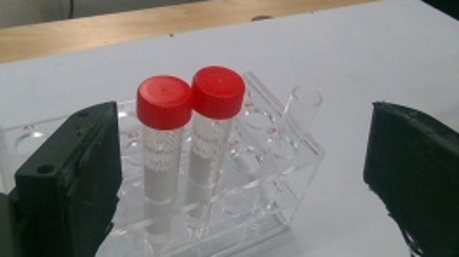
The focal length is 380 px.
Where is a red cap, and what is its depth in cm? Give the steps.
Location: (219, 87)
Endpoints: (192, 92), (244, 92)
Span in pixels = 244 - 192 = 52 px
Real span ≈ 2.0 cm
Depth = focal length × real span / span in pixels = 380 × 2.0 / 52 = 14.6 cm
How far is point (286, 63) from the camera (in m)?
0.397
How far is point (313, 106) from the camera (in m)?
0.179
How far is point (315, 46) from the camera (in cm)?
43.0
